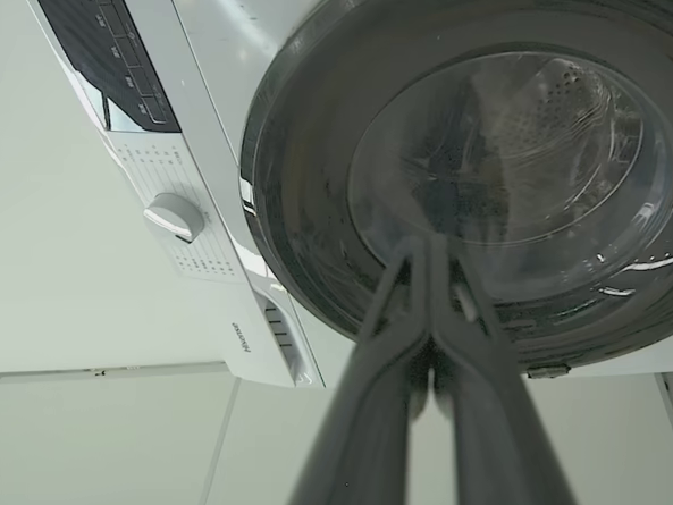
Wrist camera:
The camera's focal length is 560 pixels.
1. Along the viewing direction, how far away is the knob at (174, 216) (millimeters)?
I'd say 576 millimeters.
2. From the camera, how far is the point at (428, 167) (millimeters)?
Looks like 530 millimeters.
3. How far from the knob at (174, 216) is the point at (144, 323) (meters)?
Around 1.237 meters.
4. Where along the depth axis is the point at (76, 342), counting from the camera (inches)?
Approximately 71.9 inches.
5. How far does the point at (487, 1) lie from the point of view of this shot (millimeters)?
Looks like 351 millimeters.
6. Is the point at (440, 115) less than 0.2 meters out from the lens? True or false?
false
